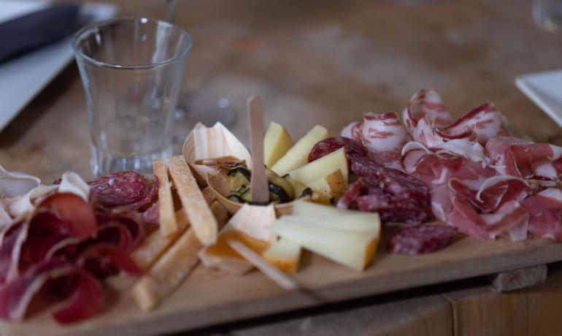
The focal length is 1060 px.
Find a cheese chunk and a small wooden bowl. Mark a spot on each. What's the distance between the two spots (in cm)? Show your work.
Cheese chunk: pixel (333, 240), depth ≈ 52.3 cm
Small wooden bowl: pixel (233, 205), depth ≈ 55.7 cm
Offset across the image ≈ 5.3 cm
Depth offset = 55.7 - 52.3 = 3.4 cm
Total distance = sqrt(offset across the image^2 + depth offset^2) = sqrt(5.3^2 + 3.4^2) = 6.3 cm
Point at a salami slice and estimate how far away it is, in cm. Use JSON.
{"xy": [421, 239], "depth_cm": 53.6}
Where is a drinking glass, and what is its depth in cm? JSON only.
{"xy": [130, 89], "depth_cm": 69.2}
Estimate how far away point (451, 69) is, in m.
0.893
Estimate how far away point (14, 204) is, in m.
0.548
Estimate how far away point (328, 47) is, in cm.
93.6
